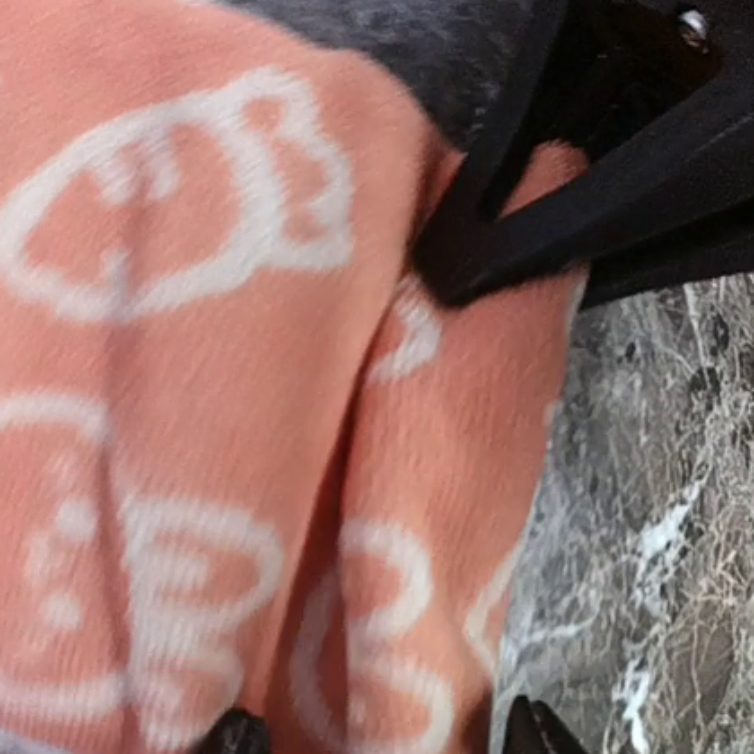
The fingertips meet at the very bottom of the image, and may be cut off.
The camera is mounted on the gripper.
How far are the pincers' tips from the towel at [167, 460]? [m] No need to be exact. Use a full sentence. The distance from the fingertips to the towel at [167, 460] is 0.06 metres.
